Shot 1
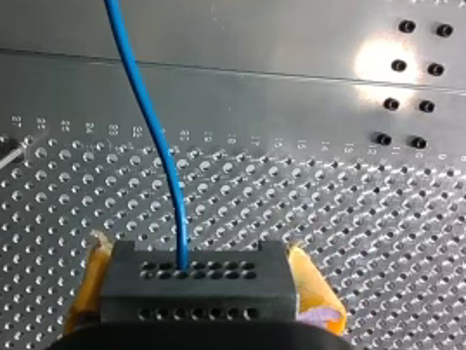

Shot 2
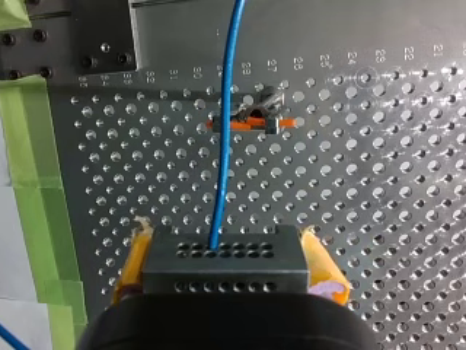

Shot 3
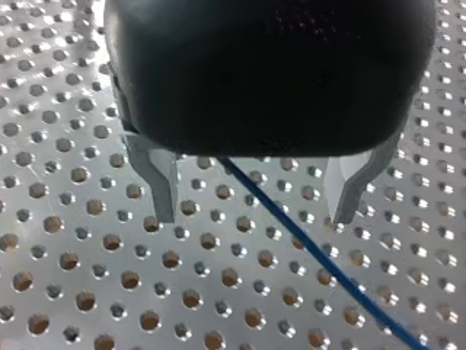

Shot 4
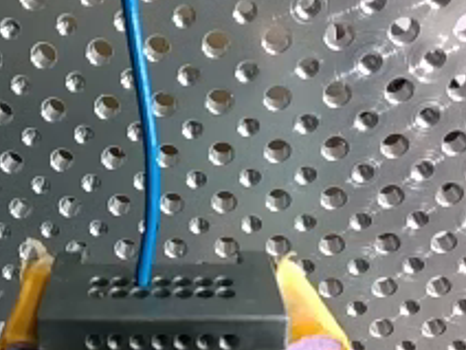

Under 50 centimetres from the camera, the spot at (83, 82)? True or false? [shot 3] true
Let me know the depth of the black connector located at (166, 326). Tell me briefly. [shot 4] Estimated at 10.3 centimetres.
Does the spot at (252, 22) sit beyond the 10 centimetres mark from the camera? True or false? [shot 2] true
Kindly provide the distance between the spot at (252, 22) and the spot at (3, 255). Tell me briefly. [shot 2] Just about 32.1 centimetres.
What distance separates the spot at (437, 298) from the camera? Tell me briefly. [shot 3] 20.8 centimetres from the camera.
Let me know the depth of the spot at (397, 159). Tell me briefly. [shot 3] 24.9 centimetres, roughly.
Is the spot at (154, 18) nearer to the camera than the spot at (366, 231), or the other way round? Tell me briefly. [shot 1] That's the spot at (154, 18).
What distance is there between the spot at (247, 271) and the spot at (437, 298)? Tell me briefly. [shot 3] My estimate is 8.9 centimetres.
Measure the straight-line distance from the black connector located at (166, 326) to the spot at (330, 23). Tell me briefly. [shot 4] I get 14.7 centimetres.
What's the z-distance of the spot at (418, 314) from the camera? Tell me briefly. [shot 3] Its depth is about 20.2 centimetres.
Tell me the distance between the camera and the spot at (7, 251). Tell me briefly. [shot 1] 45.2 centimetres.
